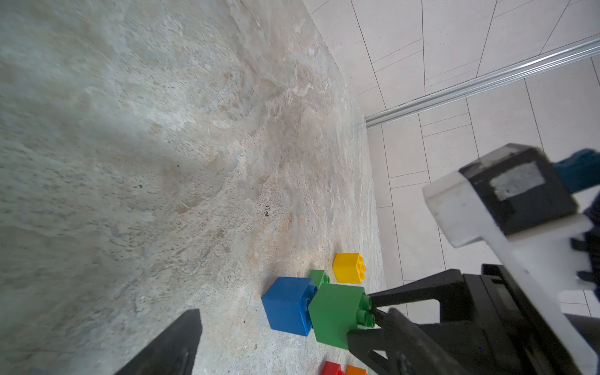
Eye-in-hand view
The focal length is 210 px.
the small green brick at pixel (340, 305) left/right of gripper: right
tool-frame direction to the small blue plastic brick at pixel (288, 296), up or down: down
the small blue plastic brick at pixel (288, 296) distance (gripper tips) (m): 0.08
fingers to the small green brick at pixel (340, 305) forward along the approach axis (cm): 5
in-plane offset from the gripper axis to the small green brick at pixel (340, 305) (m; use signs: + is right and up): 0.04, -0.06
